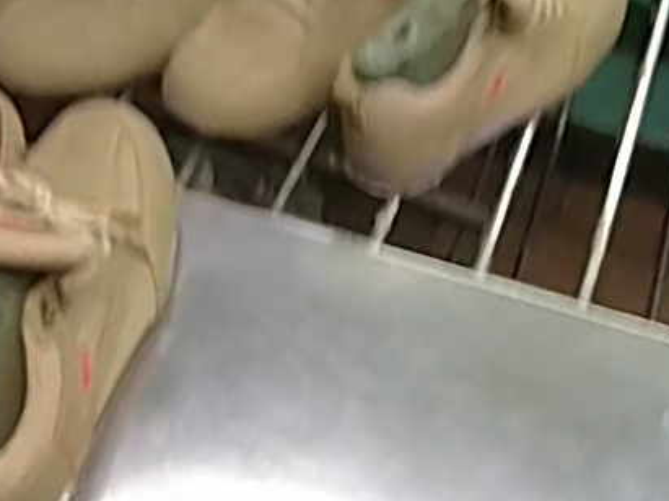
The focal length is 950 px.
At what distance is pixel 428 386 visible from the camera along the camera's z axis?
53.6 centimetres

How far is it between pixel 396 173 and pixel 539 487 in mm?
225

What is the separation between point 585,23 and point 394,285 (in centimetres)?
23.7

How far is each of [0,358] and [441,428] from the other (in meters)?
0.232

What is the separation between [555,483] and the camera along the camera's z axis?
1.640 ft

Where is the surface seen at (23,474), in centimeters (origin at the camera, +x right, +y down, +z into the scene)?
(-14.3, 10.4, 44.1)

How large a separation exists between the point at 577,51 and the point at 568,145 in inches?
17.39

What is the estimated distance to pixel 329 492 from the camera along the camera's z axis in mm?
497

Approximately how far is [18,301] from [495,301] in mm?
270

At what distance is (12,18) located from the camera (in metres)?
0.650

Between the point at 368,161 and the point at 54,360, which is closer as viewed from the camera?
the point at 54,360

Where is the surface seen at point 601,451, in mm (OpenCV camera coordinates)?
(147, 110, 512)

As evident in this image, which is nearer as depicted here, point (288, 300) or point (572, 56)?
point (288, 300)

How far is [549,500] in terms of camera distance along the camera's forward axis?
19.48 inches

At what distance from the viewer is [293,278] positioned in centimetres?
57.6

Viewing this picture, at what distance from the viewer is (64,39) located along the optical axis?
0.665 m

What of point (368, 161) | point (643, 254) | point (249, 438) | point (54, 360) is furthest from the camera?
point (643, 254)

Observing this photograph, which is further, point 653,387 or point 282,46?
point 282,46

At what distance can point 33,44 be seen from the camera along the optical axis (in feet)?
2.163

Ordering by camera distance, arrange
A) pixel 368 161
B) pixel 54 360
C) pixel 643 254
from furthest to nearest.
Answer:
pixel 643 254 > pixel 368 161 > pixel 54 360

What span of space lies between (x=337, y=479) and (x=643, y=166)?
2.227ft

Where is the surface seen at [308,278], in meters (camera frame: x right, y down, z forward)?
(-0.015, 0.018, 0.577)

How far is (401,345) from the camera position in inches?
21.76
